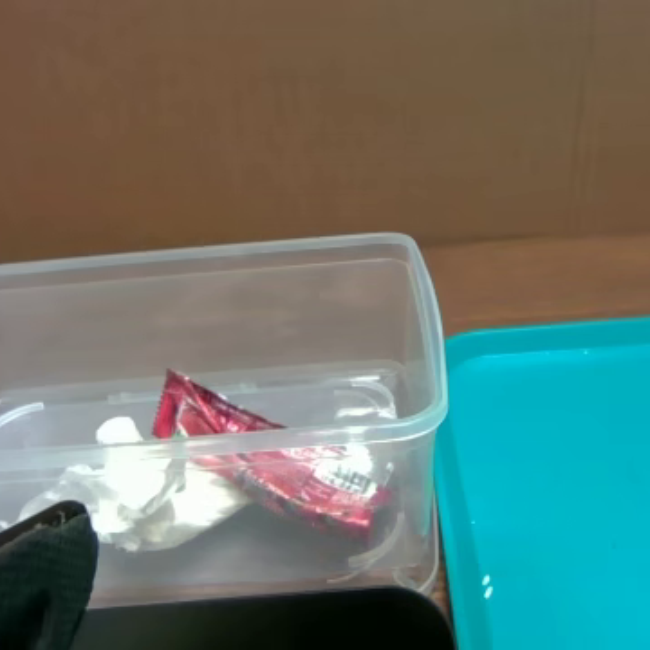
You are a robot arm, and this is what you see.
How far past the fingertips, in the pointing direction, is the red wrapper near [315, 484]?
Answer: 12.0 cm.
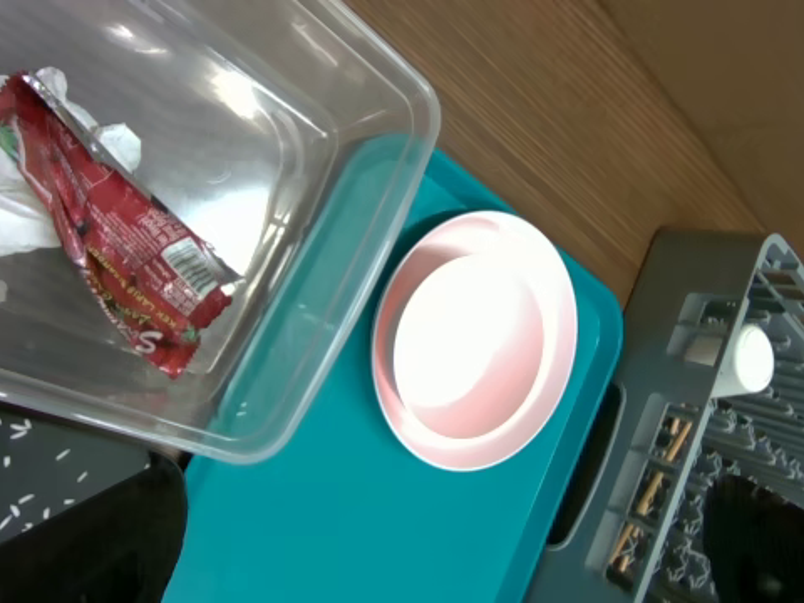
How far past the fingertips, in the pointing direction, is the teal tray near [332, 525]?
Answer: 18.6 cm.
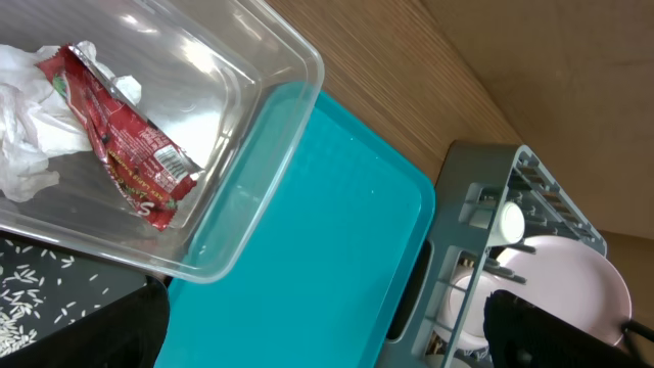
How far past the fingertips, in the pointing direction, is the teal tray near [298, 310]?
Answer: 21.2 cm.
